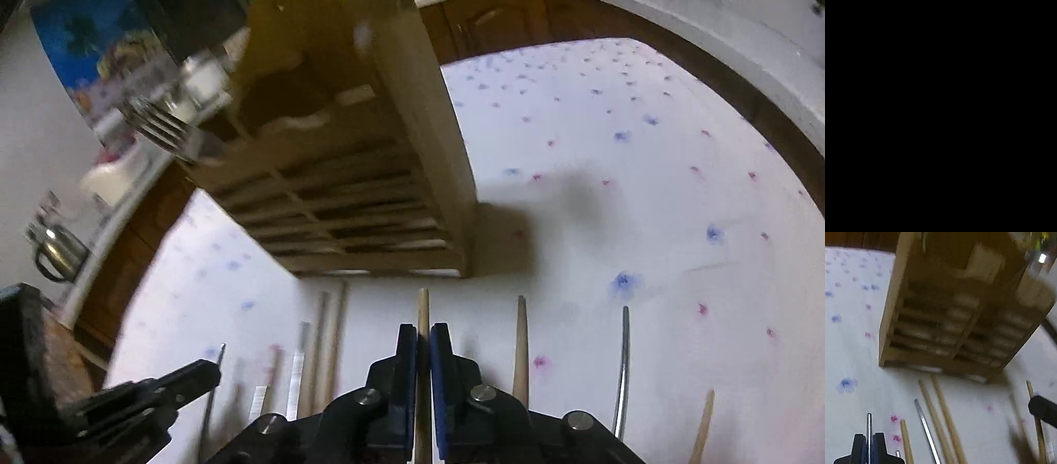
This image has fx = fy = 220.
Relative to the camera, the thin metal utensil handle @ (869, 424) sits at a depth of 14.9 centimeters.
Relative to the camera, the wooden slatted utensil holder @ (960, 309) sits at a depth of 17.6 centimeters.
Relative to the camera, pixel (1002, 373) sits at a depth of 28.5 centimeters.
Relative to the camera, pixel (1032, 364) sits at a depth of 34.7 centimeters.
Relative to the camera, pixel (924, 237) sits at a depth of 13.0 centimeters.
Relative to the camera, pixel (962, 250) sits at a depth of 19.9 centimeters.
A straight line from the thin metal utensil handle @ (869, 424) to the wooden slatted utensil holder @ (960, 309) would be 11.7 centimeters long.
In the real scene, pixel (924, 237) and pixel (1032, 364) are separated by 28.8 centimeters, point to point.
